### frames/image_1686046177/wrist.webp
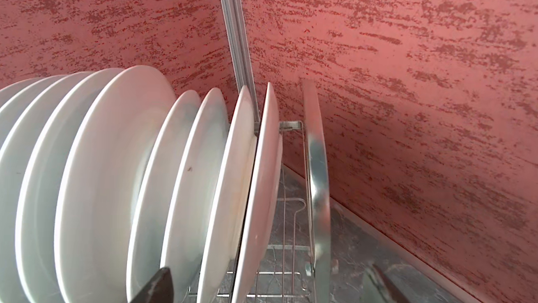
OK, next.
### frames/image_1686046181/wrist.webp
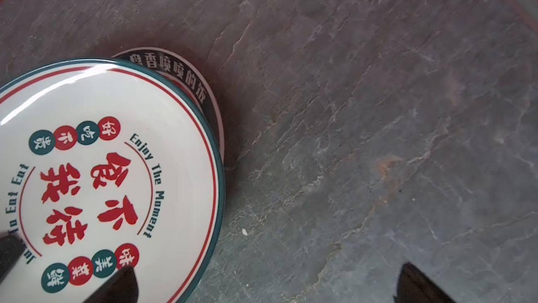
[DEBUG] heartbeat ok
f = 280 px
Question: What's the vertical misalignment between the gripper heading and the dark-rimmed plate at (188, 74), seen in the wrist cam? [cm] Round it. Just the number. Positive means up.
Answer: +1

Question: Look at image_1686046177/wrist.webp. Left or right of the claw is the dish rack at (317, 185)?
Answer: right

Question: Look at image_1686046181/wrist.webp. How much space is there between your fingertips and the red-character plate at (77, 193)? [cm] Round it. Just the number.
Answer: 19

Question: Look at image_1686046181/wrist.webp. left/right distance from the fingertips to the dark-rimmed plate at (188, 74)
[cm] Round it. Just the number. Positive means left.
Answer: +7

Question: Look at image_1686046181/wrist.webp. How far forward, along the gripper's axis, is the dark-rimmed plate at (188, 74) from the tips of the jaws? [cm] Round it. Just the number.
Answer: 19

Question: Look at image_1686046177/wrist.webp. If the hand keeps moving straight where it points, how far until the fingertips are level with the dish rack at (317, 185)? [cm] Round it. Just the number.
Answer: 9

